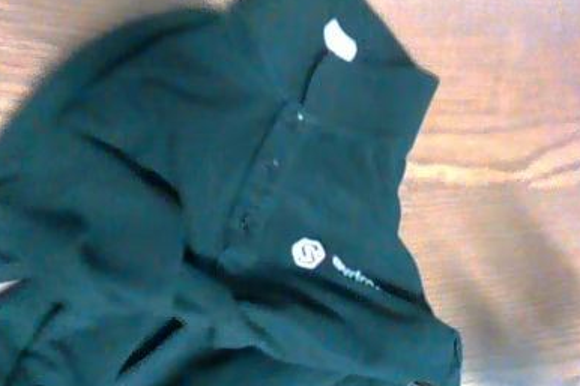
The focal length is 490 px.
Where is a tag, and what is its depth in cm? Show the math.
Position in the image: (340, 42)
Edge pixels: (325, 25), (354, 59)
Span in the image = √((354 - 325)² + (59 - 25)²) = 45 px
True span ≈ 3.5 cm
Distance = focal length · true span / span in the image = 490 · 3.5 / 45 = 38.1 cm
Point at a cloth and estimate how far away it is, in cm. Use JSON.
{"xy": [176, 203], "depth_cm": 31.4}
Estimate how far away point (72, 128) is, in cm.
31.0
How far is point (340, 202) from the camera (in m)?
0.368
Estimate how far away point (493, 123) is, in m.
0.436
